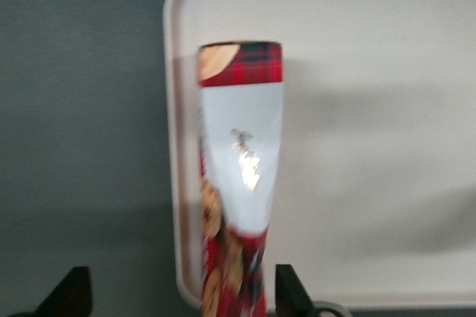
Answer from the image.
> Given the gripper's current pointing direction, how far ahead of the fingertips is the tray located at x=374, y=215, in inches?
4.5
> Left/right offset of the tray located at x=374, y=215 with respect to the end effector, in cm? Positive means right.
15.6
